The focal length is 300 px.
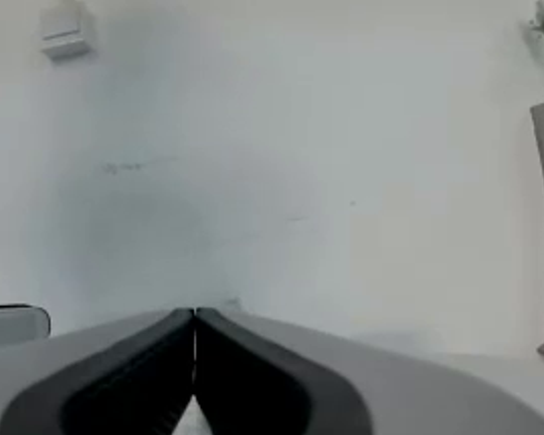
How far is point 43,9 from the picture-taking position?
37.5cm

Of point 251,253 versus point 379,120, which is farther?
point 379,120

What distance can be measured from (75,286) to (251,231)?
30.5 cm

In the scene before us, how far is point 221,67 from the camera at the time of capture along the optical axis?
46.9 cm

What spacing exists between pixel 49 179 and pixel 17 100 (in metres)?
0.163

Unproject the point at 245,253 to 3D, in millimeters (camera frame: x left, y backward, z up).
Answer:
(41, -501, -59)

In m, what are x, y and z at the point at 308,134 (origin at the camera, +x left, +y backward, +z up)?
(-0.065, -0.514, 0.138)

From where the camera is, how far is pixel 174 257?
1.555ft

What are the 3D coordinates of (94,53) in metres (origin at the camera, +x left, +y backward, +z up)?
(0.298, -0.411, 0.278)

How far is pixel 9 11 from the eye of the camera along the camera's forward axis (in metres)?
0.355

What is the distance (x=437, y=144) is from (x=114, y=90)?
611mm

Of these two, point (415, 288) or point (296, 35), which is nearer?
point (296, 35)

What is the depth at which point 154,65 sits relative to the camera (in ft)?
1.445

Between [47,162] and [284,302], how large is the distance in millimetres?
461

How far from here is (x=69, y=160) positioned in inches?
16.50

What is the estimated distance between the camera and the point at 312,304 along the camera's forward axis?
53.6cm

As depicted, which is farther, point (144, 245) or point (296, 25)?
point (296, 25)

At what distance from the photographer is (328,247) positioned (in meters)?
0.536

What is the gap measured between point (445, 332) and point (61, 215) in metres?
0.758

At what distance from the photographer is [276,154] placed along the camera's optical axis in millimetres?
502

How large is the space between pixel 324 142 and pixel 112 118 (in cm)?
36.2
